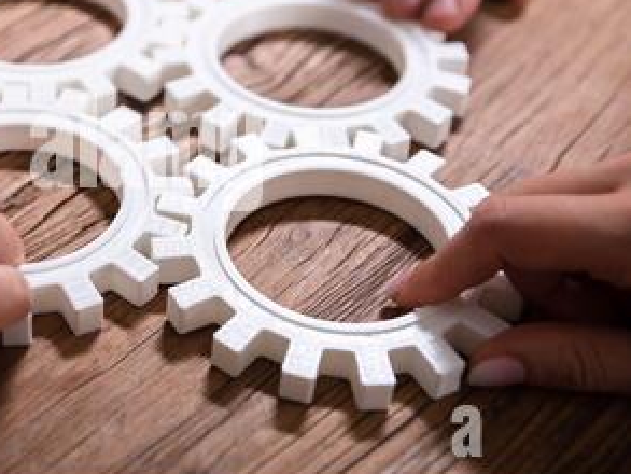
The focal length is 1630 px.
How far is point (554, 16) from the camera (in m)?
0.579
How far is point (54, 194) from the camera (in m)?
0.504
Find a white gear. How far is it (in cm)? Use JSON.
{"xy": [285, 324], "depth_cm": 45.3}
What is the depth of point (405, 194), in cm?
49.3
